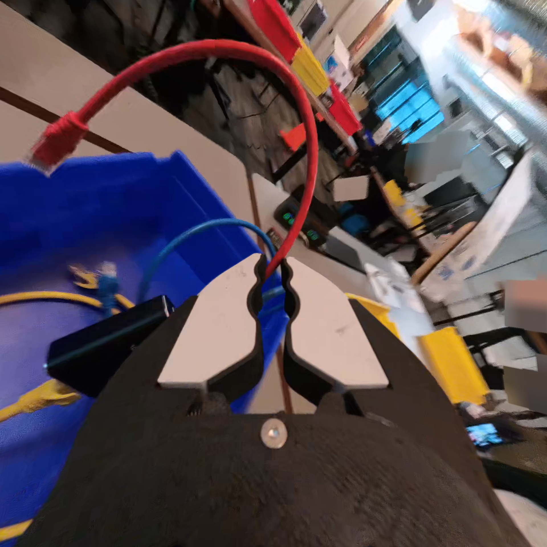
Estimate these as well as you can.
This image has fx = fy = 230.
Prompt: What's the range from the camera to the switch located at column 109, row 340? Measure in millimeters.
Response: roughly 117 millimeters

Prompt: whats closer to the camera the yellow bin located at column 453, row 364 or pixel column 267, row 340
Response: pixel column 267, row 340

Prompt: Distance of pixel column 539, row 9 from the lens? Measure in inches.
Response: roughly 98.6 inches

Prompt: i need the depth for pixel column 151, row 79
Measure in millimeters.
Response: roughly 1446 millimeters

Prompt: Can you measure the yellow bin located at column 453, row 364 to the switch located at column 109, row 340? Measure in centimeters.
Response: roughly 117.8 centimeters

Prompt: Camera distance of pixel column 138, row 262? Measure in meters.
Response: roughly 0.264 meters

